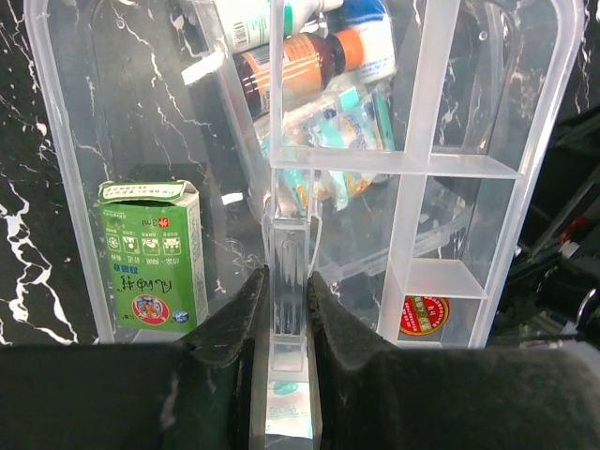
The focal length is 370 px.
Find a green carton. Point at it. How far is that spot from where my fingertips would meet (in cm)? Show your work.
Where the fingertips would meet: pixel (288, 274), depth ≈ 14.9 cm
Green carton: pixel (152, 258), depth ≈ 16.7 cm
Forward = object depth − fingertip depth = 16.7 − 14.9 = 1.8 cm
Right of the fingertips ≈ -6.2 cm
Down from the fingertips ≈ -0.5 cm
Distance = √(forward² + right² + down²) = √(1.8² + (-6.2)² + (-0.5)²) = 6.5 cm
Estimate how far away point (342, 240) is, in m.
0.296
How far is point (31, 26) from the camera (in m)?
0.234
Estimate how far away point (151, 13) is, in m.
0.240
